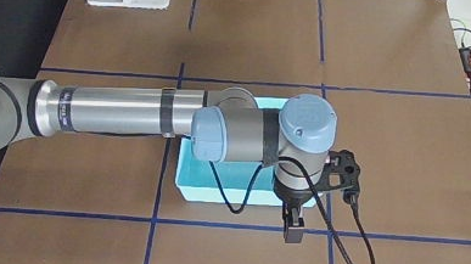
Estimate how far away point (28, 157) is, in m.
1.116
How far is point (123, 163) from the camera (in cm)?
110.7
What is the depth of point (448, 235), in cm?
100.5
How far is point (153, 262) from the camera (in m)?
0.971
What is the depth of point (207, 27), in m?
1.364
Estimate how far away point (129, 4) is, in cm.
141.2
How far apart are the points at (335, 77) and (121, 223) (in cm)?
67.9
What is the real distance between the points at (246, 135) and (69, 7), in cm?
103.7
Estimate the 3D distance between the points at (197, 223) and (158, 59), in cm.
50.1
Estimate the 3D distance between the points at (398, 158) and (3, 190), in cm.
95.8
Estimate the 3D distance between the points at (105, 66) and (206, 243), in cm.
58.7
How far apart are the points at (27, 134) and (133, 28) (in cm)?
68.3
